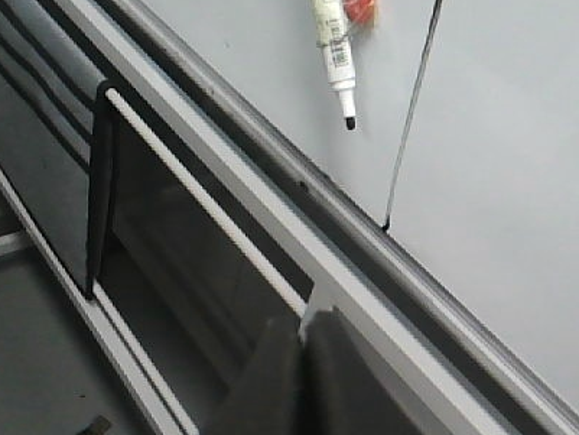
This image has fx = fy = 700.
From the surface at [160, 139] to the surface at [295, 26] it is 22.2 centimeters.
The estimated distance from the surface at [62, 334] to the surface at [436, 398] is 102.9 centimeters.
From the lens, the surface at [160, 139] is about 58.9 centimeters away.
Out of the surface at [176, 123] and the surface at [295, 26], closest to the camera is the surface at [295, 26].
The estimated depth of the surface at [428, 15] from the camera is 32.3 centimeters.
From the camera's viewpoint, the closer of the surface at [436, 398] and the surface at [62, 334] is the surface at [436, 398].
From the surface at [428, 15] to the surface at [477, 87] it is 4.2 centimeters.
